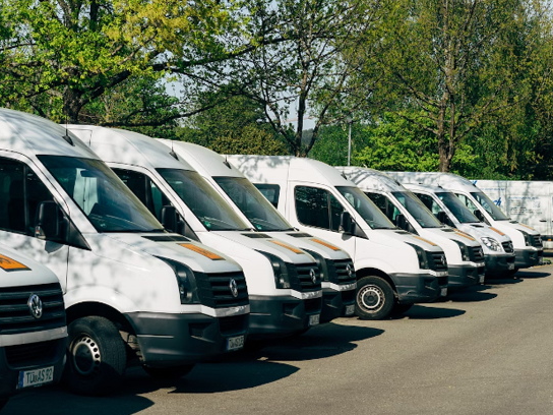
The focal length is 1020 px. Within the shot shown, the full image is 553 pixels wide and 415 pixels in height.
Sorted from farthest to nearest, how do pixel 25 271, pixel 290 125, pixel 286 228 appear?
1. pixel 290 125
2. pixel 286 228
3. pixel 25 271

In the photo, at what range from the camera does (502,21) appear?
119 feet

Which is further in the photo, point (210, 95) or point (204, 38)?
point (210, 95)

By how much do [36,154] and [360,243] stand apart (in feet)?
24.0

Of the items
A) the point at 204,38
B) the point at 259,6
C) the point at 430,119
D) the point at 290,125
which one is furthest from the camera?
the point at 430,119

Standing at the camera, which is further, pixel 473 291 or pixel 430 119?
pixel 430 119

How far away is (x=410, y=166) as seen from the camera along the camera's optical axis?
50.4m

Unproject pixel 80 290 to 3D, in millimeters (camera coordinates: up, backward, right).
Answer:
(-774, -9618, -1829)

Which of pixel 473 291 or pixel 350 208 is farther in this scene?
pixel 473 291

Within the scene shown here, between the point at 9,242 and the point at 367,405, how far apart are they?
12.2 ft

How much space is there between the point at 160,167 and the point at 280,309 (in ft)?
7.54

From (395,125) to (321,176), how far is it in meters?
30.8

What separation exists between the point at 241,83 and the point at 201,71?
1676 mm

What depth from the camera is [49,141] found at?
33.8 feet

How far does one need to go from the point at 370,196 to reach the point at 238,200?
19.8ft

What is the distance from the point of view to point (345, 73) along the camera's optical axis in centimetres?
2627

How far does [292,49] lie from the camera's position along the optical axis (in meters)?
23.9

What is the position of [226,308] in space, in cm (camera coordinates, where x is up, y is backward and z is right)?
(-98, -986, -48)

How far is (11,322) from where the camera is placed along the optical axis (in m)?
7.45

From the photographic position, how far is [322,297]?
12958mm

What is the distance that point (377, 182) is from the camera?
1930 cm

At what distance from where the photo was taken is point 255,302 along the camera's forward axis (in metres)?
11.5

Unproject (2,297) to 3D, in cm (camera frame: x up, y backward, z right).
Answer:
(-64, -739, -196)
